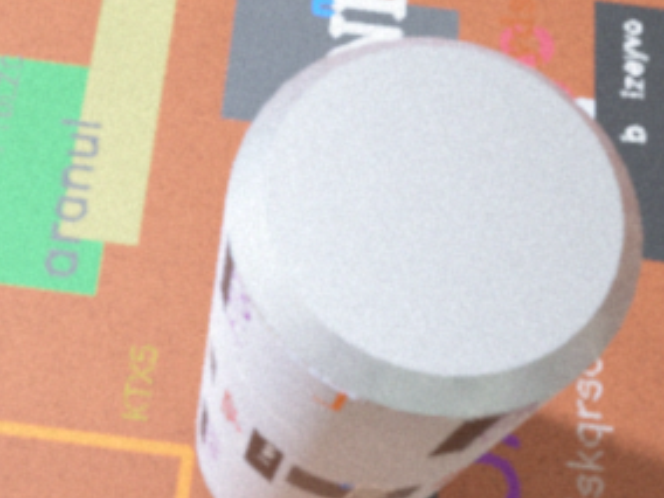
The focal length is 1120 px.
Query: Tell me by how much the surface at (536, 459) is farther from the camera than the can at (403, 284). Tell me briefly.
Result: Just about 13.4 centimeters.
Query: Between the surface at (524, 370) and the surface at (286, 22), which is further from where the shot was taken? Tell me briefly.
Result: The surface at (286, 22) is more distant.
Query: What's the z-distance of the surface at (169, 50) from the camera? Tell me briefly.
Result: I'd say 29.9 centimeters.
Query: How far into the scene is the surface at (213, 64), counting from the camera? Tell me briefly.
Result: Approximately 30.0 centimeters.
